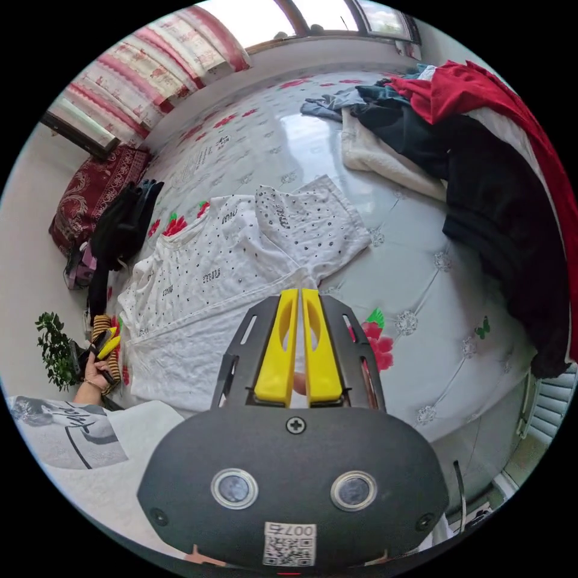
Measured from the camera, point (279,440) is 4.0 cm away.
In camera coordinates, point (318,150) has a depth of 34.4 cm.
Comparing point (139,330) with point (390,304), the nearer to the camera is point (390,304).
